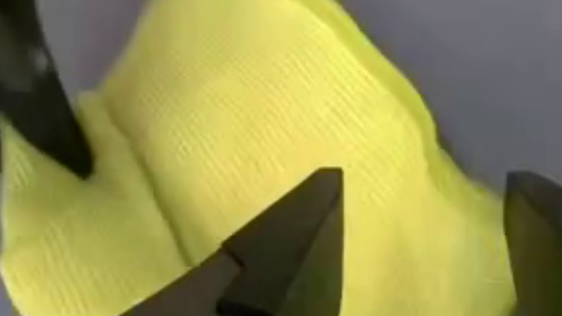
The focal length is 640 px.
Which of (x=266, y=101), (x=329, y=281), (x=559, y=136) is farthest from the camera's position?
(x=266, y=101)

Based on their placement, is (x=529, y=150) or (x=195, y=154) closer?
(x=529, y=150)

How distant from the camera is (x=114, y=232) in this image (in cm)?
20.0

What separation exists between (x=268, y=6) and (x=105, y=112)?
0.073 m

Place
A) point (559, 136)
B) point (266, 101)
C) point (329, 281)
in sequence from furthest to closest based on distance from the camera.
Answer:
point (266, 101) → point (559, 136) → point (329, 281)

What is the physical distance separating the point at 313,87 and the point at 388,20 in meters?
0.028

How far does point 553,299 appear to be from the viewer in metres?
0.082

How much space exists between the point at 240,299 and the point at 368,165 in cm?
10.2

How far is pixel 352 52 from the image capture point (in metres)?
0.169

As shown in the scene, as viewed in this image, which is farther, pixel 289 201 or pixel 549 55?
pixel 549 55

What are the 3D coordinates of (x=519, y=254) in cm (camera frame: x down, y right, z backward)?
(1.5, 3.6, -9.4)

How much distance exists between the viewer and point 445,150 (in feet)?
0.496

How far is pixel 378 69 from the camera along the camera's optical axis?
0.164m

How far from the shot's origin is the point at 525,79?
14.1cm

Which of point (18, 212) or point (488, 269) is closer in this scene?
point (488, 269)

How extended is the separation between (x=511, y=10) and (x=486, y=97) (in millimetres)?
22

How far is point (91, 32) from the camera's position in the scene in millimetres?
271

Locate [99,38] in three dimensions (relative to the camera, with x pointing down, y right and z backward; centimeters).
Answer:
(-5.0, -7.3, -26.6)

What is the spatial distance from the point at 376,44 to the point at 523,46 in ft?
0.138

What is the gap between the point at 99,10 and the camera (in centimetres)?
27.0

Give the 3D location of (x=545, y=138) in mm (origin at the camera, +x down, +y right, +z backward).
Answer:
(-4, 59, -136)

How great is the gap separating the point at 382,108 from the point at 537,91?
0.129ft

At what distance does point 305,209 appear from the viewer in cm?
8.7
